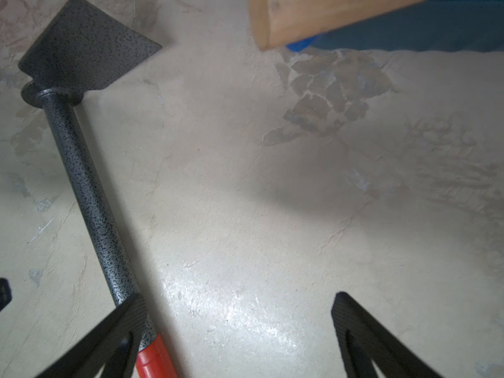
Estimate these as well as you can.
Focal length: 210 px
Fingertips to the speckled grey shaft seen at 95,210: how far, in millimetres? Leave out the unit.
166
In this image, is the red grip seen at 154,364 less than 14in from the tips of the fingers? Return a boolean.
True
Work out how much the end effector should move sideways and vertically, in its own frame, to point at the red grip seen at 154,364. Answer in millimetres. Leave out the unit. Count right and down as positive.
(-73, 121)
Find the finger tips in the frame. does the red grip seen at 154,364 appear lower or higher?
Lower
